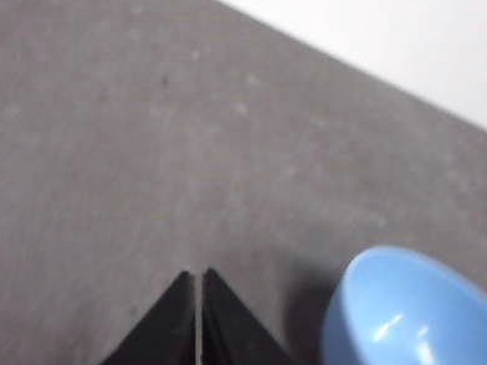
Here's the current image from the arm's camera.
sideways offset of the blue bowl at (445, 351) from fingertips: right by 0.142 m
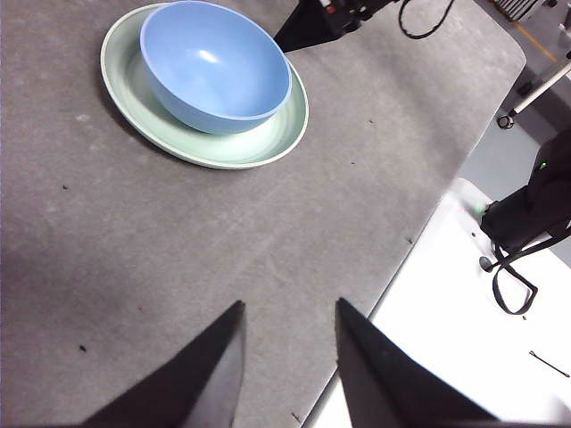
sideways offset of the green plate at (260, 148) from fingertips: left by 0.033 m
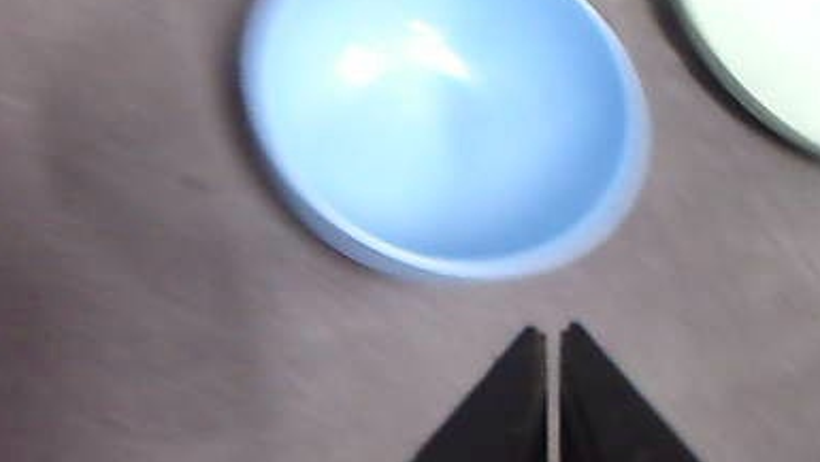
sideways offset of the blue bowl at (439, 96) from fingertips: left by 0.046 m
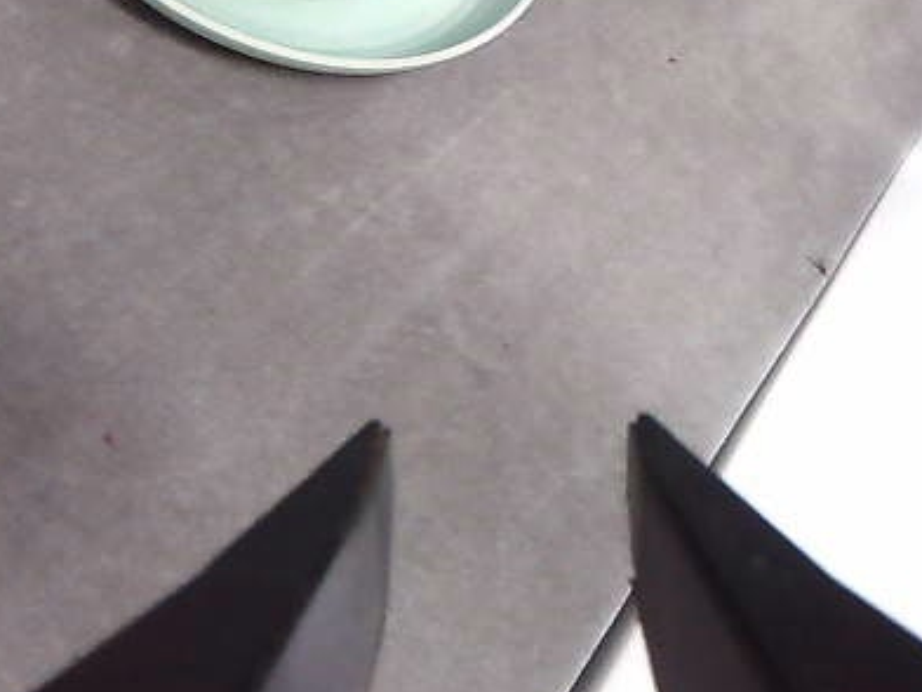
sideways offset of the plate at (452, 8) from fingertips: left by 0.025 m
